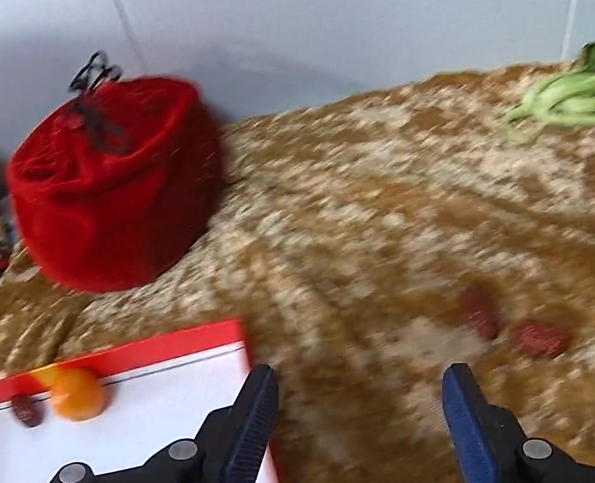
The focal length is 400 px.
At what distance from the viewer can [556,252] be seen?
197mm

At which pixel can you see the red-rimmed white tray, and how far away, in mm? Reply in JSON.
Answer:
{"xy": [168, 351], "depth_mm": 205}

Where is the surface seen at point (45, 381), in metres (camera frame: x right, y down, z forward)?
(-0.167, 0.084, 0.206)

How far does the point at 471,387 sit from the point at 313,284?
13.8cm

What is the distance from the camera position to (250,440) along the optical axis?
8.4cm

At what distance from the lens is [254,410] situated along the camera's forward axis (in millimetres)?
91

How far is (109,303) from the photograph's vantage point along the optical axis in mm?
257

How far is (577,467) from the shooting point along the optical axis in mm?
55

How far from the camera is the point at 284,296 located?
0.22m

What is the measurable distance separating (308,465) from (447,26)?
347mm

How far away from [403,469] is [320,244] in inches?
5.43

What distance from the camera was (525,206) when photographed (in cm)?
22.5

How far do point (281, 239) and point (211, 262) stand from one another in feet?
0.15

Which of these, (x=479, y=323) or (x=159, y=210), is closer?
(x=479, y=323)

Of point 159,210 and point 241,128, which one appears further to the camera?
point 241,128

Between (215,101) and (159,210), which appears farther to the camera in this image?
(215,101)

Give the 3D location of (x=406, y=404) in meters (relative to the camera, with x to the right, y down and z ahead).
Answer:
(0.052, 0.080, 0.178)

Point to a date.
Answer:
(26, 410)

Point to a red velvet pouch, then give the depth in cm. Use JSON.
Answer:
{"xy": [113, 190], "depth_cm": 21.5}

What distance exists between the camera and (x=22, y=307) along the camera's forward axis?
10.23 inches
